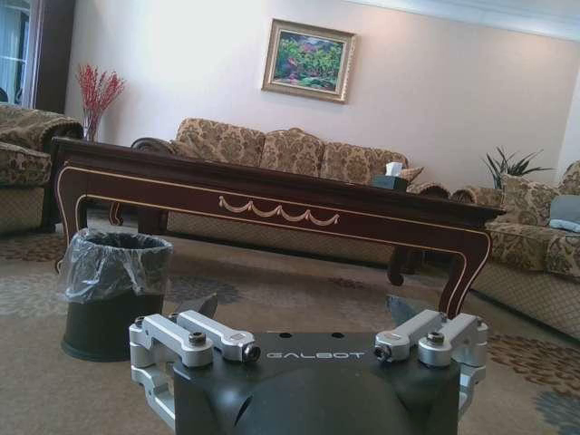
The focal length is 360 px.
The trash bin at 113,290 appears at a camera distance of 77.1 centimetres.
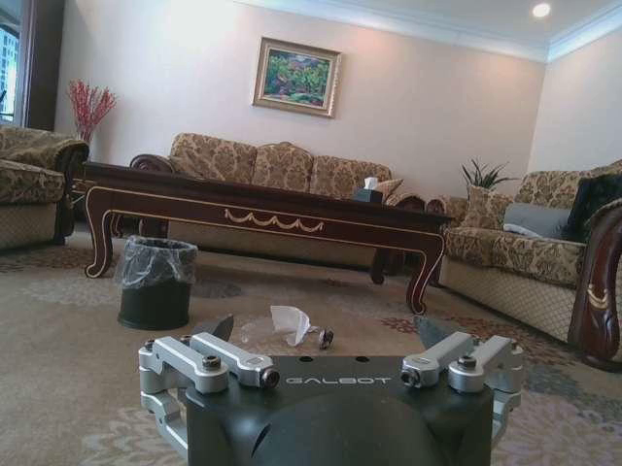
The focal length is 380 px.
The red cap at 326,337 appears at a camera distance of 121.5 centimetres.
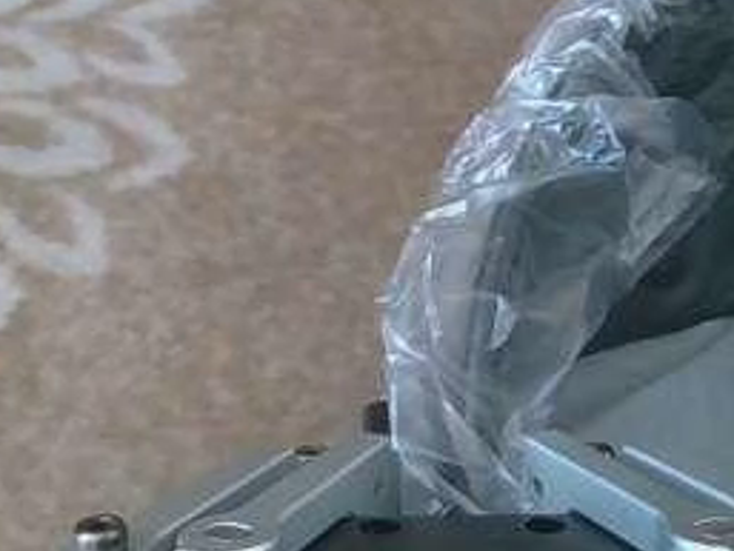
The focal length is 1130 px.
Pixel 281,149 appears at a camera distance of 49.2 centimetres.
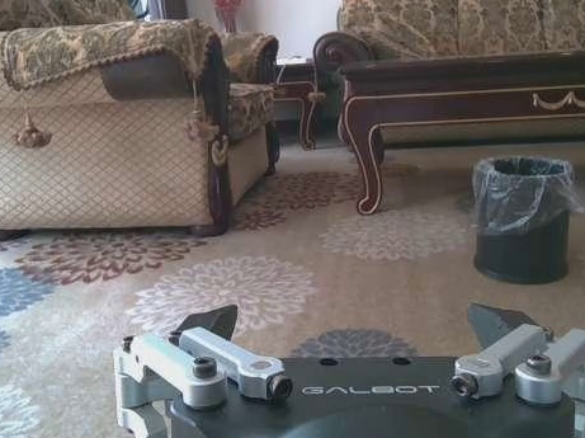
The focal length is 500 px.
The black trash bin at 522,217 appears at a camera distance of 109.2 centimetres.
